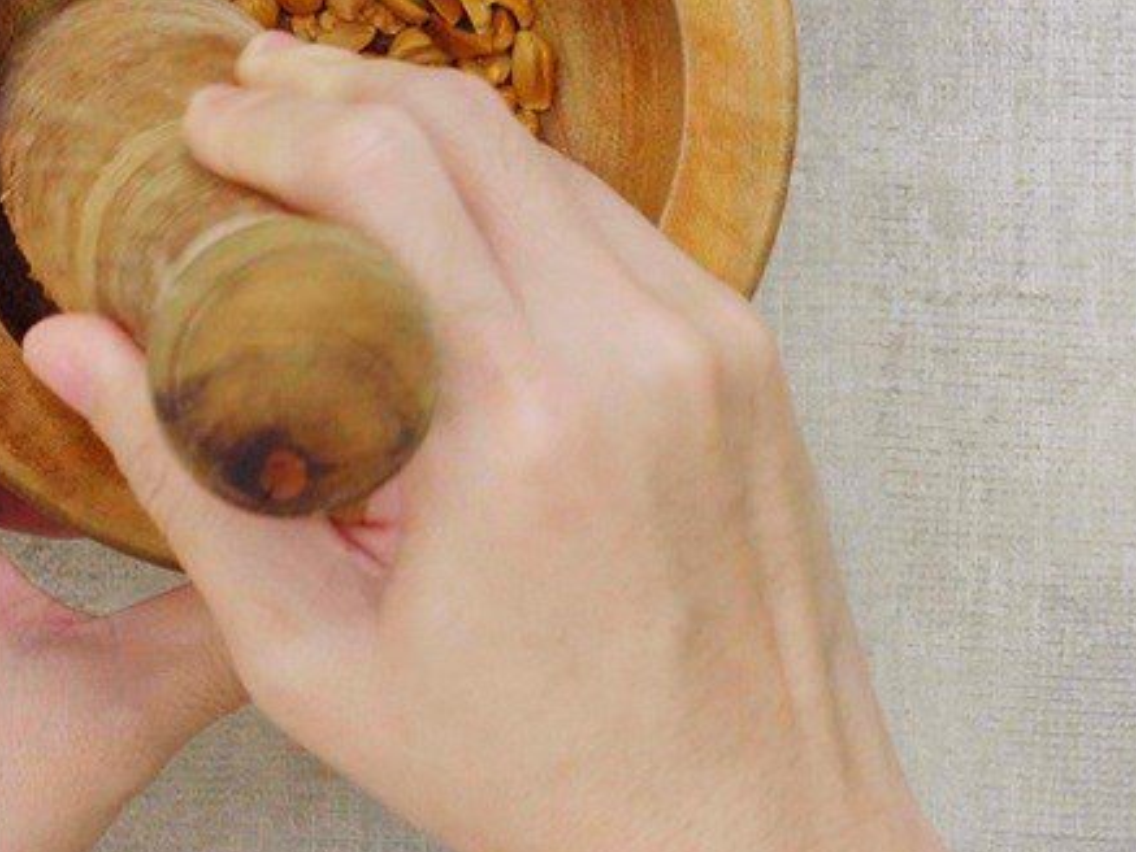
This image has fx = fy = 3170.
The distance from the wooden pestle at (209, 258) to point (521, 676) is 9.0 cm.
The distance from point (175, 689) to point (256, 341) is 15.8 cm.
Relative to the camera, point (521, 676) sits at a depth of 46.5 cm.
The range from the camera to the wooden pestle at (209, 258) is 42.0 cm.
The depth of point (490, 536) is 45.7 cm.
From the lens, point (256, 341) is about 40.3 cm away.
